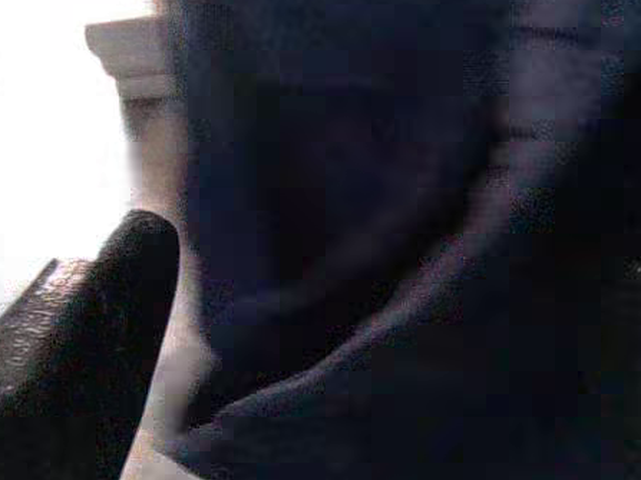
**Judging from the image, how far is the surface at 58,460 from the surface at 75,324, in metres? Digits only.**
0.014

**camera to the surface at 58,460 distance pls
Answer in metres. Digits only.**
0.064

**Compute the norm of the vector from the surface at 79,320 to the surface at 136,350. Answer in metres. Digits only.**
0.018

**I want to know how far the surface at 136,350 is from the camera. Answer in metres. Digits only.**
0.083

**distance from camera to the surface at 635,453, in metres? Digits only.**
0.077

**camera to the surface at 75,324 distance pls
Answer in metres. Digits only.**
0.066

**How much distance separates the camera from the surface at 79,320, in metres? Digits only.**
0.067

